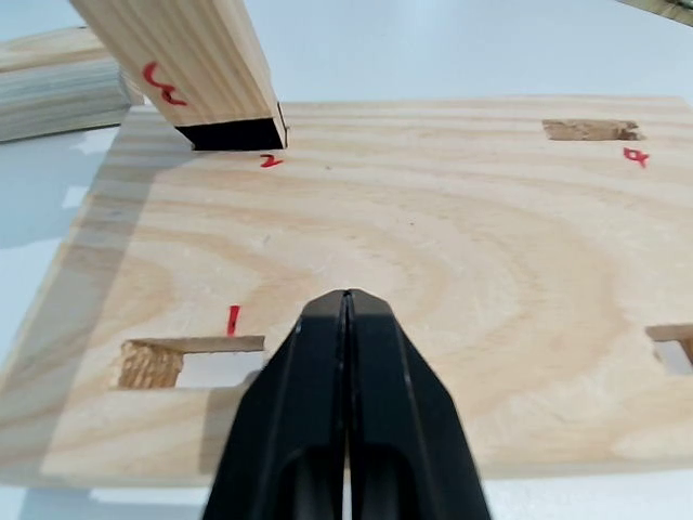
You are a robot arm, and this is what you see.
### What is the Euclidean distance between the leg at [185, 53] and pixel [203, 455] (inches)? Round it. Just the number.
5

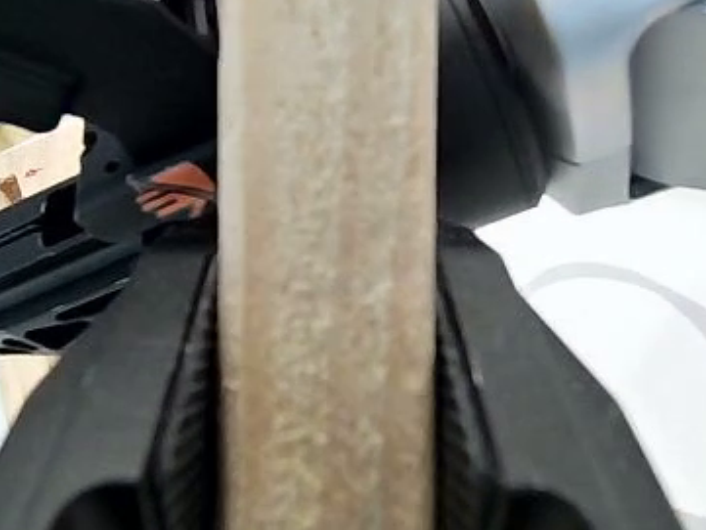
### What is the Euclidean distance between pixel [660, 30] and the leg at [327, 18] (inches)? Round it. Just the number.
2

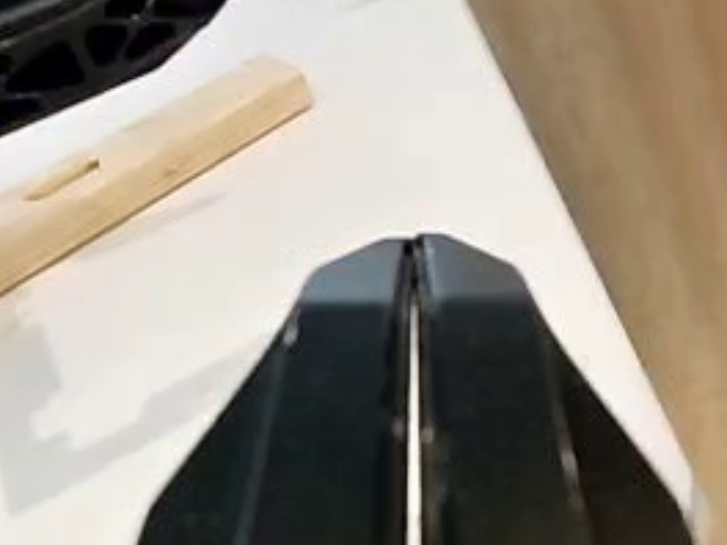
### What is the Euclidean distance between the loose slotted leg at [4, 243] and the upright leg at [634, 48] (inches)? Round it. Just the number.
11

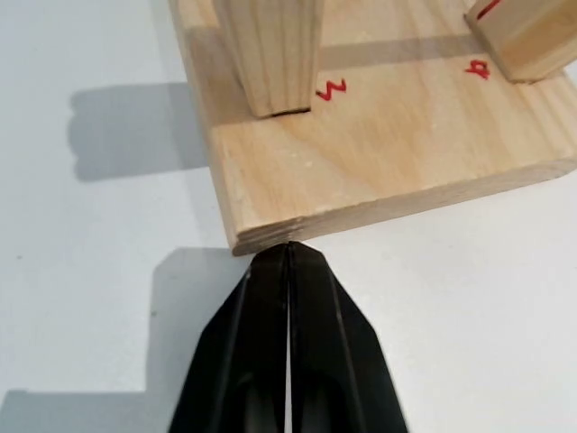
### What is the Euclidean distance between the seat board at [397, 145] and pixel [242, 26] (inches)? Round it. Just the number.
2

